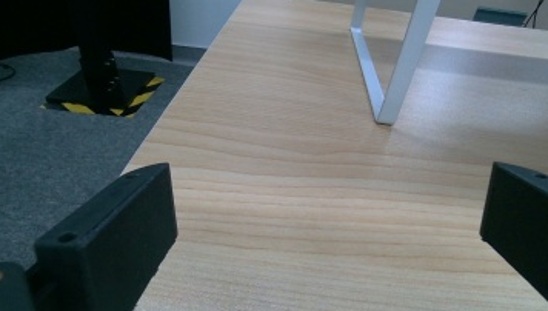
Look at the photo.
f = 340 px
Q: Need to know if point (425, 160) is further from the camera than point (428, 234). Reply YES or NO.
A: YES
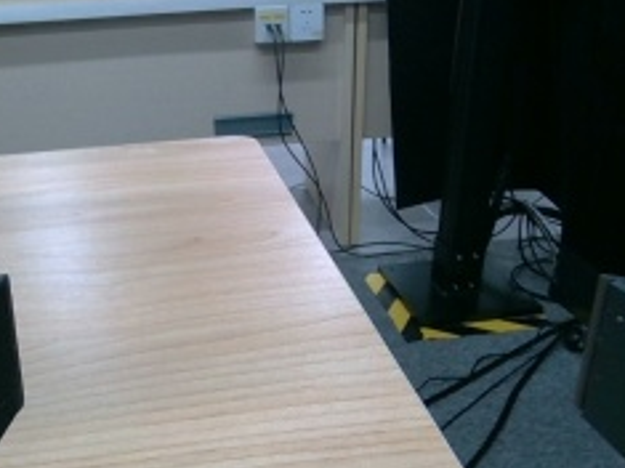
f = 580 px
Q: Need to know if point (192, 333) is further from the camera than point (559, 360). Reply YES or NO.
A: NO
